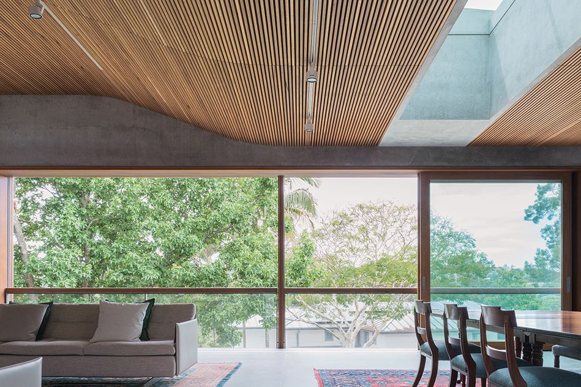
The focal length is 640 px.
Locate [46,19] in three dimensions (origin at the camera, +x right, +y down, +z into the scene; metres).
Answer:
(-2.13, -1.53, 5.53)

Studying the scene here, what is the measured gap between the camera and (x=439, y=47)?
4888 millimetres

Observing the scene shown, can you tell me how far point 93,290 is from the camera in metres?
8.83

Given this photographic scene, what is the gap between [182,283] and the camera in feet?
39.9

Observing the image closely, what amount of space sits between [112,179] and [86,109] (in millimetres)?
3994

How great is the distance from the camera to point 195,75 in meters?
5.99

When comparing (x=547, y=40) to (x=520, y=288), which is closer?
(x=547, y=40)

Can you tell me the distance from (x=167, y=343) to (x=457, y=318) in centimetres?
271

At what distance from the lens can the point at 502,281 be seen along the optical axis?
8.59 m

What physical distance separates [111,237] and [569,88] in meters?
9.00

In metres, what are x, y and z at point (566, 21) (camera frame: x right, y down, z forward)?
(2.00, -1.25, 4.70)

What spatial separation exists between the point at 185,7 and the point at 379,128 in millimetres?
3781

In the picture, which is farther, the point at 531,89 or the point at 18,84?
the point at 18,84

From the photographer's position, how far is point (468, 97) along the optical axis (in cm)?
699

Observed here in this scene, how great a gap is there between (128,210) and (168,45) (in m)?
7.51

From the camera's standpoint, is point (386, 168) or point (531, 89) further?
point (386, 168)

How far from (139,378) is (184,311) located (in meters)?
0.77

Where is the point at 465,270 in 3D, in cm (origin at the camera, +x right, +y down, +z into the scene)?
(232, 103, 865)

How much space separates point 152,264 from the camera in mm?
12200

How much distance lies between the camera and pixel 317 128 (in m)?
7.75

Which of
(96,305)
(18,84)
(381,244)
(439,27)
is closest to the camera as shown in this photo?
(439,27)

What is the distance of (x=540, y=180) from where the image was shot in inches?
346

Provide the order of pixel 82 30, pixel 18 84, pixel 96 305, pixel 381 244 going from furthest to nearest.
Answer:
pixel 381 244 > pixel 18 84 > pixel 96 305 > pixel 82 30
